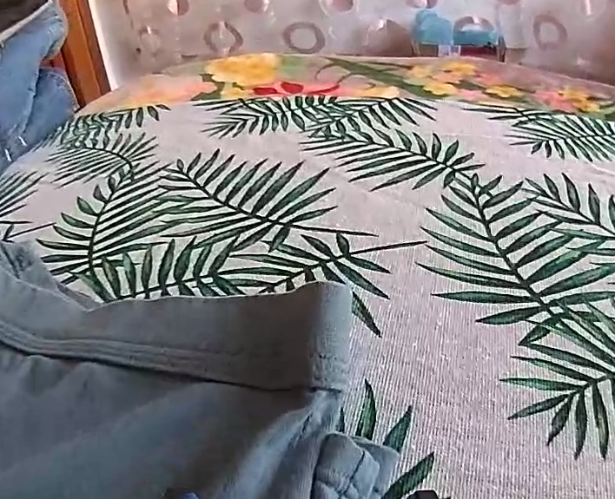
Operator: How far apart are the point at [283, 272] and the point at [515, 404] in real space, point to point?
a: 9.5 inches b: 2.2 inches c: 4.5 inches d: 19.7 inches
Robot: c: 4.5 inches
Operator: How far apart are the point at [445, 121] and the point at [380, 330] in real space, point to point?
a: 8.5 inches b: 16.9 inches
Robot: a: 8.5 inches
Operator: How far apart are the point at [149, 432] and the point at [489, 2] in real space, point to point?
a: 84.6 inches b: 51.0 inches
Robot: a: 84.6 inches
Operator: Determine whether the point at [380, 330] is positioned farther from the camera than the point at [445, 121].
a: No b: Yes
Robot: a: No
Operator: What depth does the camera see the point at [39, 14] at?
a: 43.7 inches b: 70.3 inches c: 27.1 inches d: 16.9 inches
Robot: d: 16.9 inches
Operator: Depth reading at the point at [489, 2]?
a: 75.4 inches b: 45.1 inches c: 16.1 inches d: 27.0 inches
Robot: a: 75.4 inches
